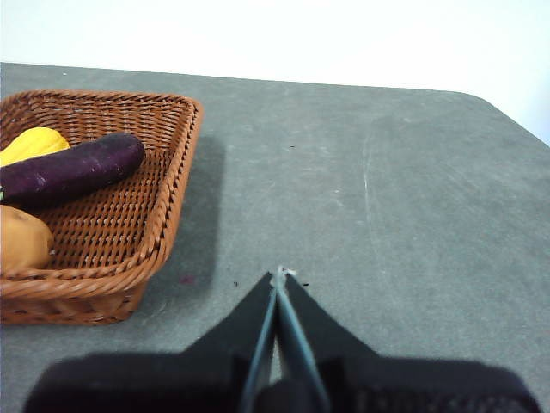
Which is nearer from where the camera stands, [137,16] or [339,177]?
[339,177]

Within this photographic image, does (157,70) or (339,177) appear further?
(157,70)

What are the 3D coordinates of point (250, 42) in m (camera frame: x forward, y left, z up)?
(0.678, 0.055, 0.284)

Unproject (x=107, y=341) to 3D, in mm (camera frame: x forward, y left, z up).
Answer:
(243, 108, -85)

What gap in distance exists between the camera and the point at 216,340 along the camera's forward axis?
0.08 meters

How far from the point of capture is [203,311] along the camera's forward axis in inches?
10.54

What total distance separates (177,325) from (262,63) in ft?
1.82

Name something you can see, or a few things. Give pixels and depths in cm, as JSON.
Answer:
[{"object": "basket", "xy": [103, 216], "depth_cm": 32.2}]

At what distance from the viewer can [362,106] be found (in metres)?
0.64

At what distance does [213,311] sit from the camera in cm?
26.8

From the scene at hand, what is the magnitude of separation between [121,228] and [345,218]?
0.20 meters

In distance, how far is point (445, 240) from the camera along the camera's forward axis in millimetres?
357

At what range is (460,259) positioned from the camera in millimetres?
337

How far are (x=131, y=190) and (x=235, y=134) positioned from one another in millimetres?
189

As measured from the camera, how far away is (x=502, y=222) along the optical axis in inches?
15.30

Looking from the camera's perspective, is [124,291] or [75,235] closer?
[124,291]

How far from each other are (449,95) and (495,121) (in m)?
0.13

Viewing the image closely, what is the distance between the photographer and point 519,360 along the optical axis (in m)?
0.26
